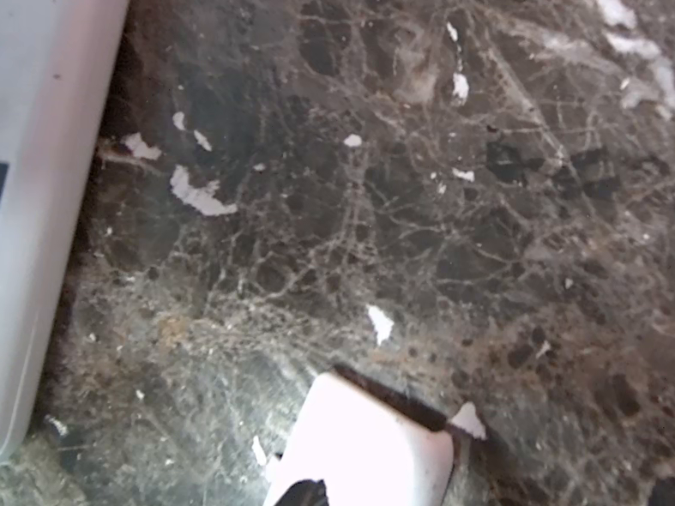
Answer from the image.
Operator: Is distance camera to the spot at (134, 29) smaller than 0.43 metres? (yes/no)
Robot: Yes
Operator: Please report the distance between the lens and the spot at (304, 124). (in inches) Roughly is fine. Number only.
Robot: 6
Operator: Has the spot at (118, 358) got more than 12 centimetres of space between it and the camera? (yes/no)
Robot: Yes
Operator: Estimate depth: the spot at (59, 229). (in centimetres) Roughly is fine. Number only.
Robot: 17
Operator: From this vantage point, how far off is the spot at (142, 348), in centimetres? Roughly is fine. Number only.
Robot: 17
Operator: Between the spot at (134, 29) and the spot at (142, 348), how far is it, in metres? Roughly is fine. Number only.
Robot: 0.08
